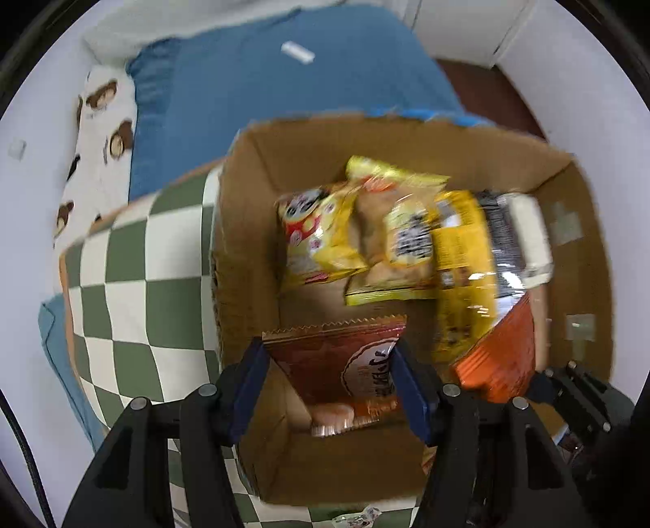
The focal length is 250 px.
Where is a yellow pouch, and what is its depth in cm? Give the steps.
Position in the image: (315, 217)
Endpoints: (314, 188), (325, 282)
Apparent size = √((325 − 314)² + (282 − 188)²) = 95 px
True size ≈ 7.4 cm
Distance from the camera = focal length × true size / apparent size = 250 × 7.4 / 95 = 19.5 cm
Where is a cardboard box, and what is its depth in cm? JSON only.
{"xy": [274, 158], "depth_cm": 16.9}
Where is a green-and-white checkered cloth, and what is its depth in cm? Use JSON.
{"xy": [138, 275], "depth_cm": 22.6}
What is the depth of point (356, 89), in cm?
59.9
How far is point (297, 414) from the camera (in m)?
0.205
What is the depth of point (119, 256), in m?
0.228
